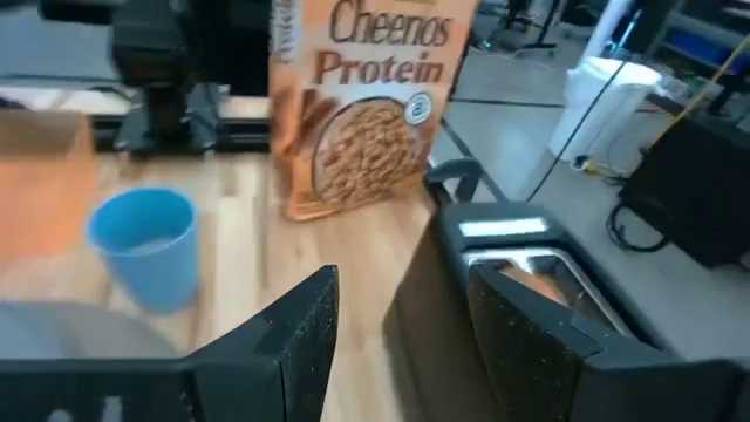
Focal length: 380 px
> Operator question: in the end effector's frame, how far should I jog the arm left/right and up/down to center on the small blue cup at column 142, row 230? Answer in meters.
0.221 m left / 0.080 m down.
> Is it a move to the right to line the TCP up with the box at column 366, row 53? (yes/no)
No.
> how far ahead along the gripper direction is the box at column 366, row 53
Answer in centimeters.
31.4 cm.
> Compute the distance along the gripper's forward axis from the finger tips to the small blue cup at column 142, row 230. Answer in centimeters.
22.2 cm.
